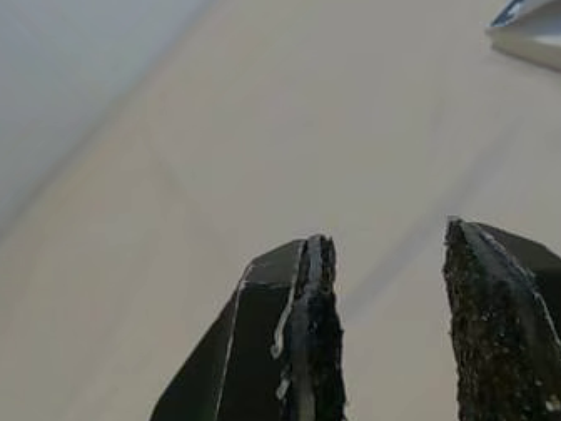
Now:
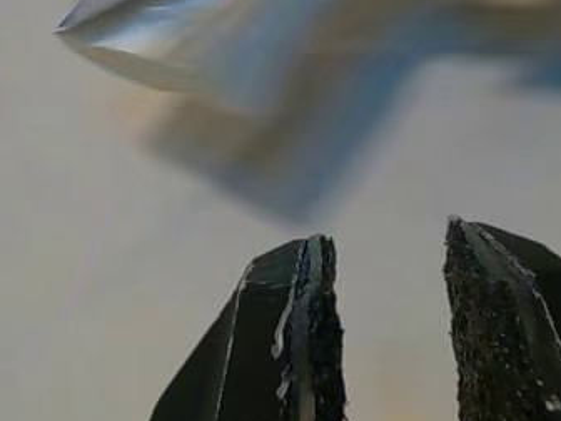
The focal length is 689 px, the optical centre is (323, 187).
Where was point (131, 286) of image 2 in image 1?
hidden
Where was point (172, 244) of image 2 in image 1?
hidden
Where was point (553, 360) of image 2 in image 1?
on the gripper
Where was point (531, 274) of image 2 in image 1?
on the gripper
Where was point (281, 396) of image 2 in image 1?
on the gripper
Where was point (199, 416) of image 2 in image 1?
on the gripper
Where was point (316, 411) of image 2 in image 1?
on the gripper
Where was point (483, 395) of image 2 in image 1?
on the gripper
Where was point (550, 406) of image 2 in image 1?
on the gripper
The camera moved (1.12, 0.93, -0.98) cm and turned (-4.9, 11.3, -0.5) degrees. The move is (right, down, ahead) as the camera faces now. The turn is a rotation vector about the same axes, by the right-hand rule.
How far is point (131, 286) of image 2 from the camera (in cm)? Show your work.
Same point in image 1: hidden, so can't triangulate
Depth by eye ≈ 27.2 cm
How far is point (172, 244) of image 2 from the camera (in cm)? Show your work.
Same point in image 1: hidden, so can't triangulate
Depth by eye ≈ 27.4 cm
